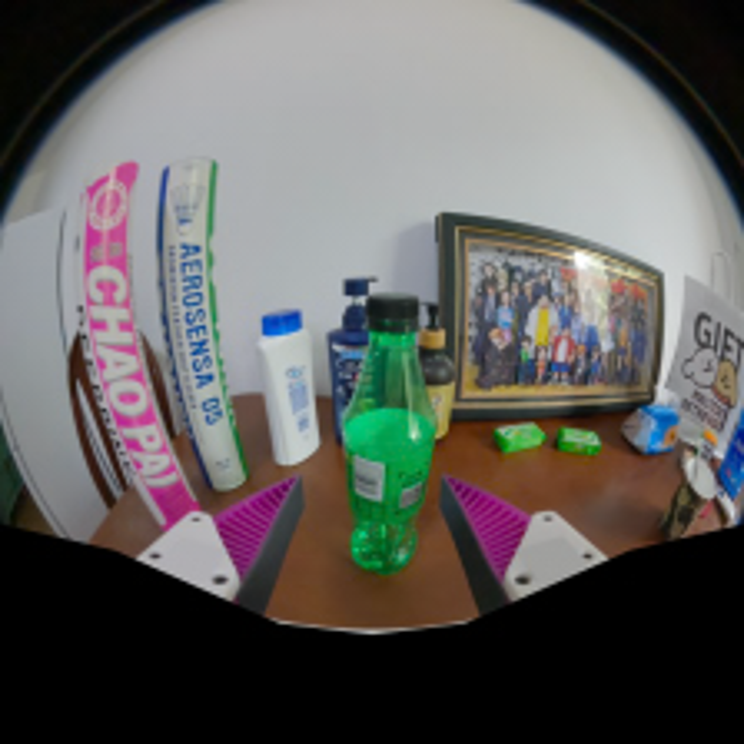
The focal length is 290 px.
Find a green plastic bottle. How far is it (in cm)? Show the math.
Location: (390, 420)
Opposite edges: (343, 433), (433, 433)
Span in pixels = 433 − 343 = 90 px
Real span ≈ 5.6 cm
Depth = focal length × real span ÷ span in pixels = 290 × 5.6 ÷ 90 = 18.0 cm
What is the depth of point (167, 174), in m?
0.173
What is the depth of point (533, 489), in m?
0.322
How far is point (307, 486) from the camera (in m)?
0.350
